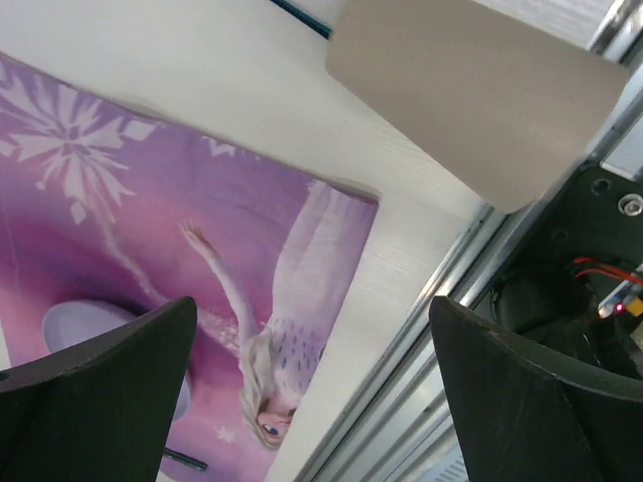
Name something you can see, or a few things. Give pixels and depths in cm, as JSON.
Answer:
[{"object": "cup", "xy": [482, 90], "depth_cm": 17.5}, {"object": "mat", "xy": [151, 231], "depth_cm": 37.2}]

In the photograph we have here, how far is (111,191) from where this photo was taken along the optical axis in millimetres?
358

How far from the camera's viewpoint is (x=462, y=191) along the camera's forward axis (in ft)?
0.898

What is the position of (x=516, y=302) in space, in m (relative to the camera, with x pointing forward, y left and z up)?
(0.252, -0.126, -0.038)

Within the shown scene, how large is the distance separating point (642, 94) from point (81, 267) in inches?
19.73

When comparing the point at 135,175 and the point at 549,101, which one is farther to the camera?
the point at 135,175

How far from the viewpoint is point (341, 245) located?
32.0cm

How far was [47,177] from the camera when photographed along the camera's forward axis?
1.220 ft

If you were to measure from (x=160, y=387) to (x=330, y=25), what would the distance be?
22.6cm

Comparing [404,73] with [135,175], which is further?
[135,175]

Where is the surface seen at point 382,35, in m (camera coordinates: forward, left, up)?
(0.185, -0.029, 0.099)

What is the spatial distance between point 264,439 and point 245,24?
46.9 cm

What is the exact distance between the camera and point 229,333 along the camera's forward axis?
41.8cm

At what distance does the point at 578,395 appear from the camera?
65 millimetres

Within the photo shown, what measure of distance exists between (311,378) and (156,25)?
0.346m

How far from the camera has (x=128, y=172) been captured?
341mm

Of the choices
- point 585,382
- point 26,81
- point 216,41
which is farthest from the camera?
point 26,81

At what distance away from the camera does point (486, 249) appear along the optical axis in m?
0.292
